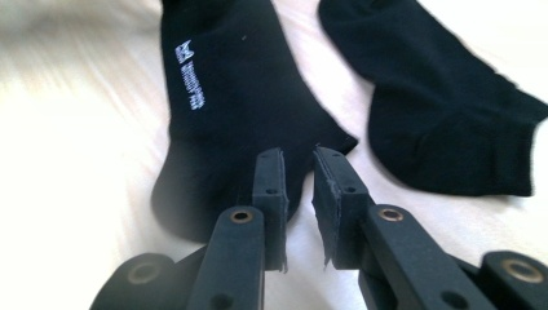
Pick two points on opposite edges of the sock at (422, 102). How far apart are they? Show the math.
True span ≈ 15.7 cm
Edges: (322, 23), (530, 188)
Apparent span = sqrt((530 - 322)^2 + (188 - 23)^2) = 265 px
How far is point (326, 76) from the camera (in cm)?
17.6
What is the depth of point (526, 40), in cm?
18.5
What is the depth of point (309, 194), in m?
0.122
